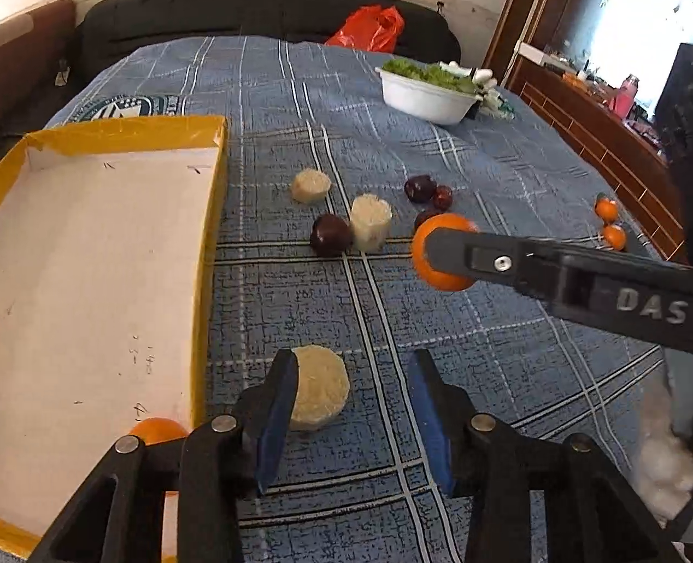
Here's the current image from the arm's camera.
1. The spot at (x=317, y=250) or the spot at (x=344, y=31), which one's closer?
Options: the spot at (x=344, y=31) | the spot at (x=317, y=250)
the spot at (x=317, y=250)
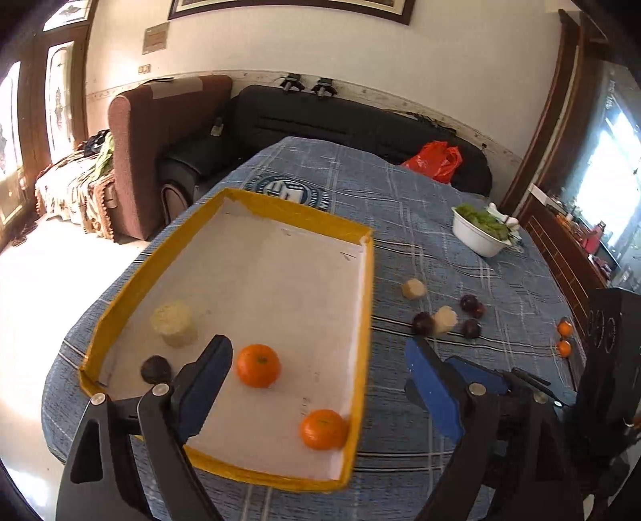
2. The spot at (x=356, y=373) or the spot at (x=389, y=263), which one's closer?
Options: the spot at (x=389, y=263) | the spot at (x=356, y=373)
the spot at (x=356, y=373)
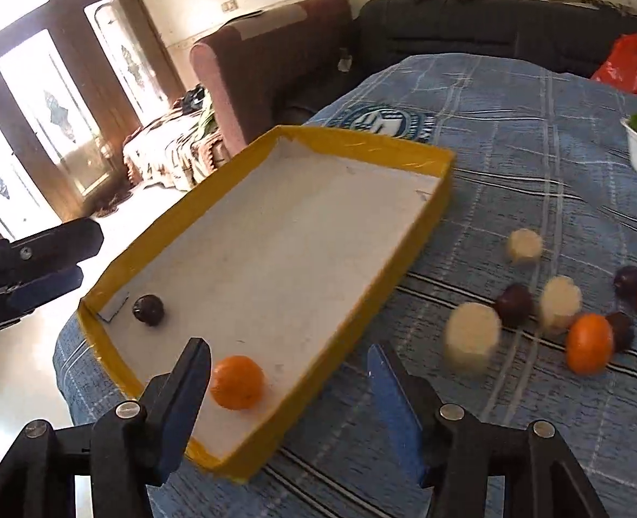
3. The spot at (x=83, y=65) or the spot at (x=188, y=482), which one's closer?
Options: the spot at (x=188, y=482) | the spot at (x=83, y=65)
the spot at (x=188, y=482)
